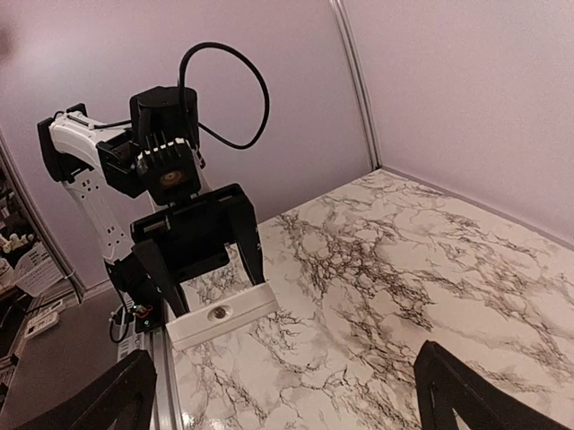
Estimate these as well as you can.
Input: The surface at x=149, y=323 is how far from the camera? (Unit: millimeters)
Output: It's about 573 millimeters away.
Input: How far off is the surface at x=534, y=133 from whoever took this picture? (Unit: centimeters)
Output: It's roughly 42.6 centimeters from the lens.
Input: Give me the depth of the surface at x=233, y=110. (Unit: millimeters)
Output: Depth: 794 millimeters.
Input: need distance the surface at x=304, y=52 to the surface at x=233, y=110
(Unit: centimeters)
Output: approx 27.3 centimeters
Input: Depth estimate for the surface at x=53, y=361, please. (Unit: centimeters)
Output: About 53.7 centimeters.
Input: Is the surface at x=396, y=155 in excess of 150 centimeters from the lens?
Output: No
